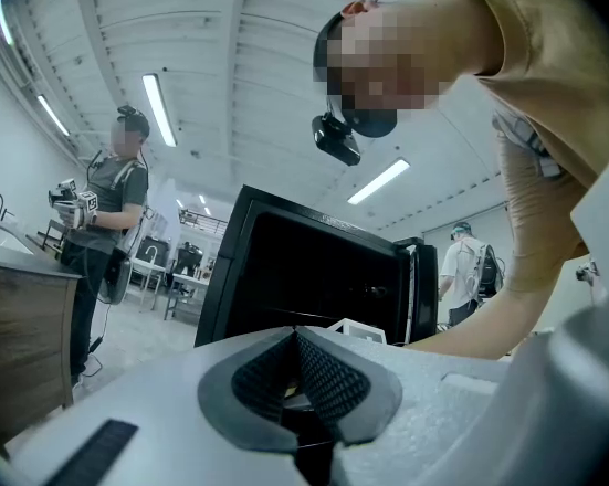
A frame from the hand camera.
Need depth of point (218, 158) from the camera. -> 287.5 cm
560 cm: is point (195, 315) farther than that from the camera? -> nope
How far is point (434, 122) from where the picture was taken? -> 153.5 cm
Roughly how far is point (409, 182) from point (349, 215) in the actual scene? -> 178.8 cm
